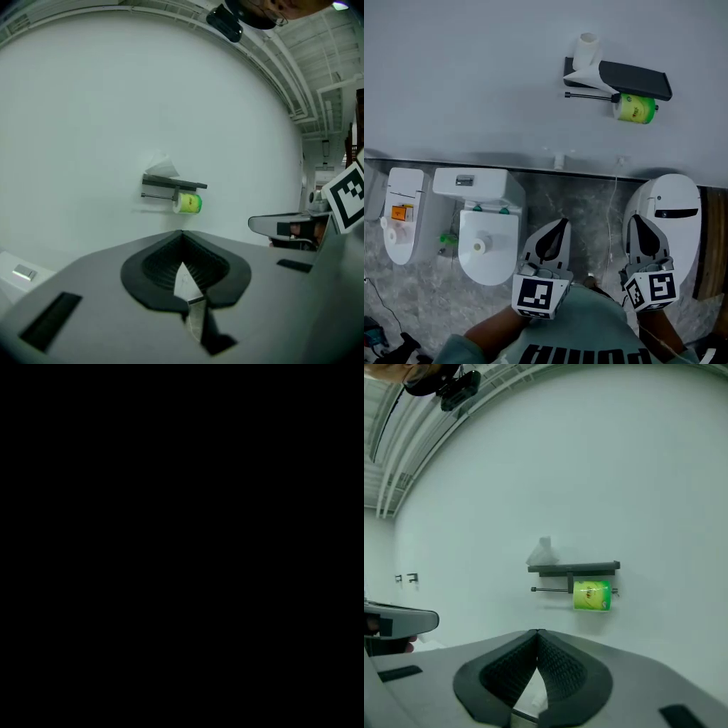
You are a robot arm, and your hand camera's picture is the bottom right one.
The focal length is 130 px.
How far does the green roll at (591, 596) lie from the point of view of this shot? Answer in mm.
346 millimeters
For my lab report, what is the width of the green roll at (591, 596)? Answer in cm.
10.8 centimeters
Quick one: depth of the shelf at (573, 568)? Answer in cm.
38.3 centimeters
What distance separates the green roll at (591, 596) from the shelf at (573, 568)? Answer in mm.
95 millimeters
